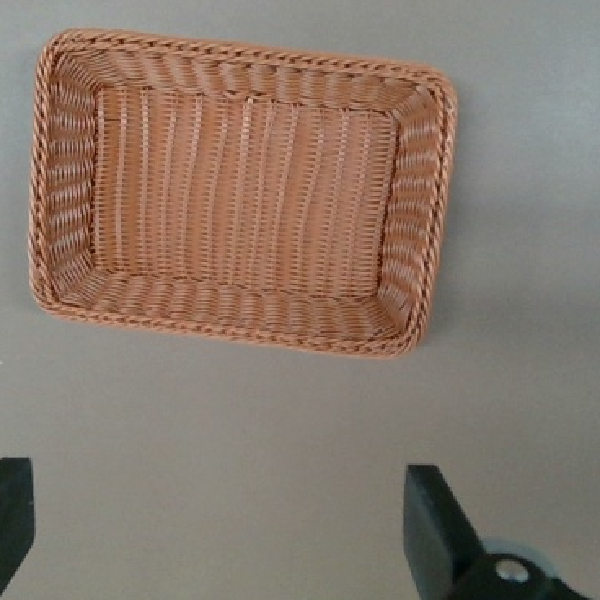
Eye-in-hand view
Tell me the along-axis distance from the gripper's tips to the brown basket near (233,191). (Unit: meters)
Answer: 0.427 m
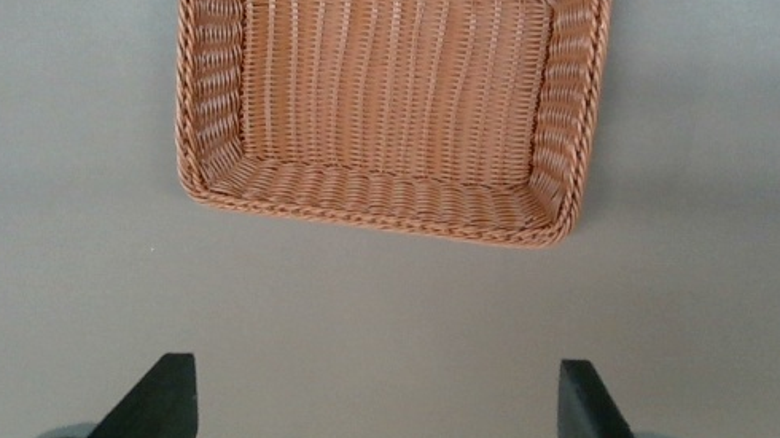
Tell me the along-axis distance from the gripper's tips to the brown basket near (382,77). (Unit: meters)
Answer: 0.406 m
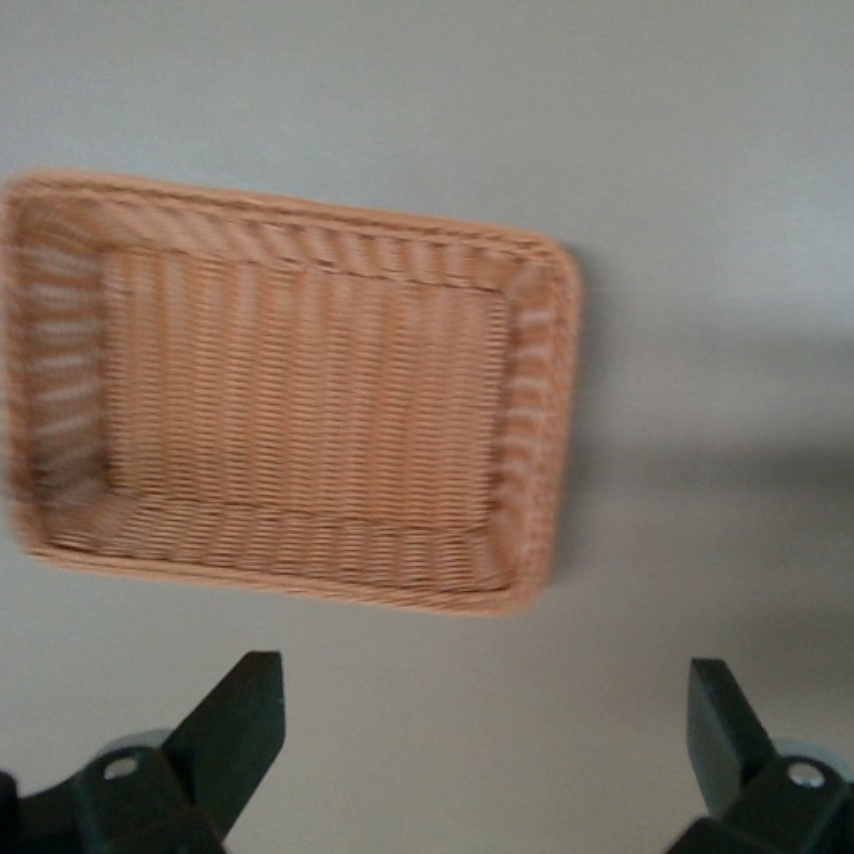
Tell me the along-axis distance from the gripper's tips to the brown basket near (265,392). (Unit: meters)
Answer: 0.318 m
